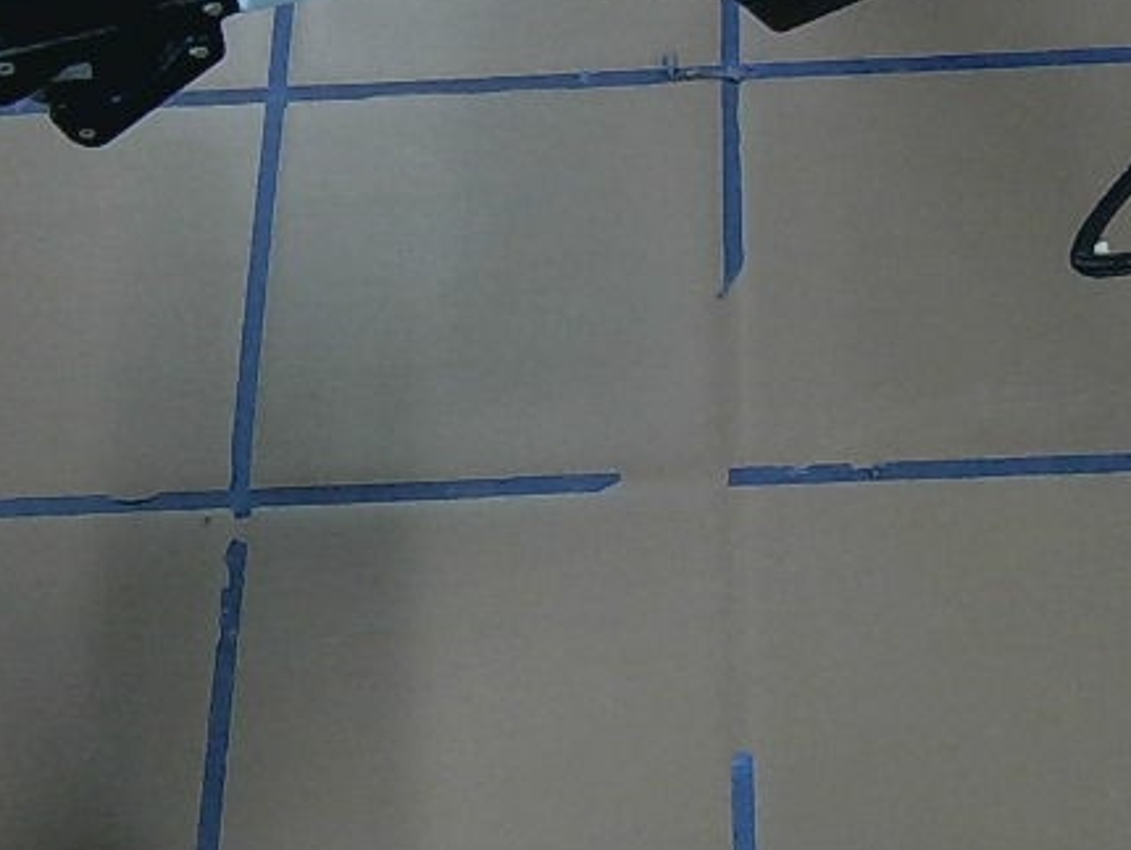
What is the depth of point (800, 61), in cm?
98.3
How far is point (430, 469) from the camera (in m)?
0.90
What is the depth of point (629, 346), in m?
0.92
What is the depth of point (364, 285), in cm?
94.1
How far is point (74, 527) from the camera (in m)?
0.90
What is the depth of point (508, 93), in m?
0.98
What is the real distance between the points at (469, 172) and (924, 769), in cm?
39.2
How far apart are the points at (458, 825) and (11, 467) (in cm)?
29.6
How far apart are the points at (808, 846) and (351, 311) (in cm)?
36.1
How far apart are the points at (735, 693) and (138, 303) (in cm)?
37.5
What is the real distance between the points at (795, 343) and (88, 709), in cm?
37.9
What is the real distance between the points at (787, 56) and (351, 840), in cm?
46.9
